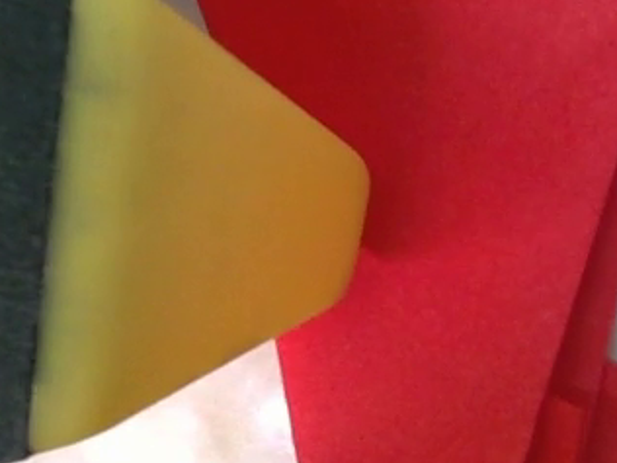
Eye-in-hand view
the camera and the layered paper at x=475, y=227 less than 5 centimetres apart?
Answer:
Nope.
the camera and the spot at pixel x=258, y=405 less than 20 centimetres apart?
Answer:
Yep.
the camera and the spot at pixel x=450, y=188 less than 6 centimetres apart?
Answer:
Nope.
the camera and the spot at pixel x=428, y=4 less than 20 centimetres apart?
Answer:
Yep.
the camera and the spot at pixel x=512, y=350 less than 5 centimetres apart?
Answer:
Nope.
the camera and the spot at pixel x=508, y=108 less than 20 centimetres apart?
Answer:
Yep.
